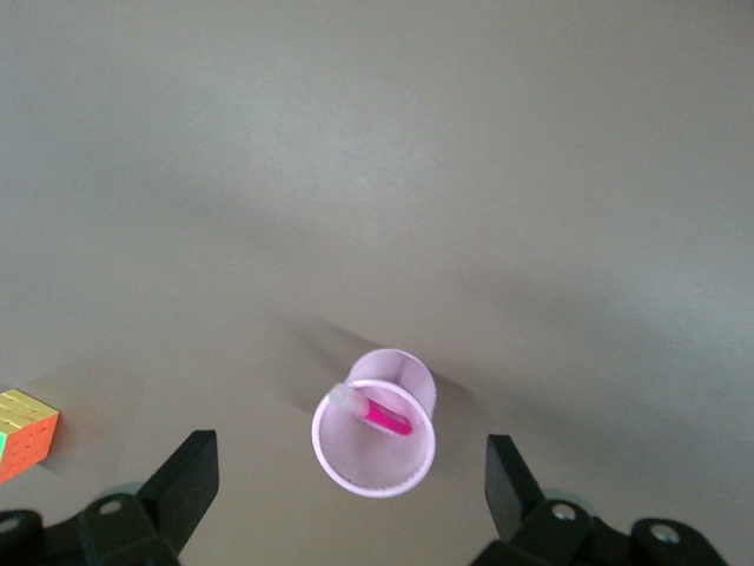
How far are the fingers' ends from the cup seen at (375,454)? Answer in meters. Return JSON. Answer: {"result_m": 0.231}
